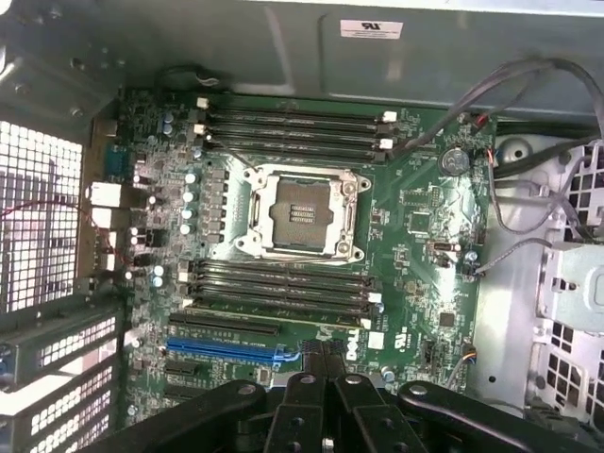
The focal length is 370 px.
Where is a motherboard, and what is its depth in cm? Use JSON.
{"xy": [279, 233], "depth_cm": 29.8}
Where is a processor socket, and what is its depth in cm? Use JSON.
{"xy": [303, 207], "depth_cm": 29.7}
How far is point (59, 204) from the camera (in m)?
0.257
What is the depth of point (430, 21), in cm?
17.0
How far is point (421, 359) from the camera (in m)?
0.294
